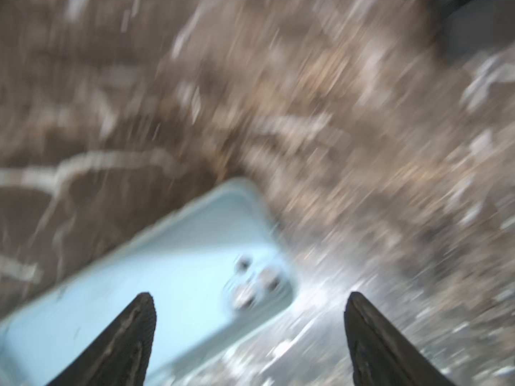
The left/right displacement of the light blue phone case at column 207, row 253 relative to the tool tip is 2.2 centimeters left.
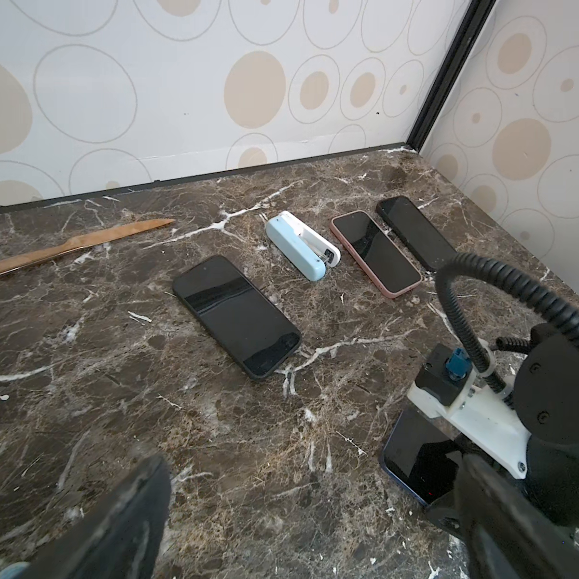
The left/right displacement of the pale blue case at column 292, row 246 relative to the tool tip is 2.0 centimeters left.
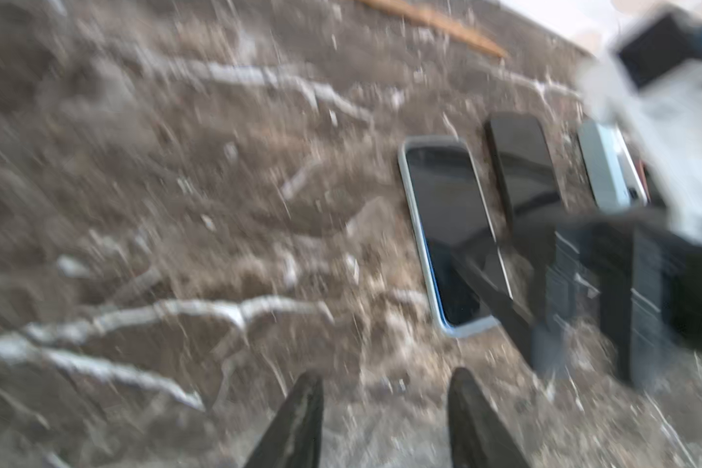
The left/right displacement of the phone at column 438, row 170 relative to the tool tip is 5.4 centimeters right.
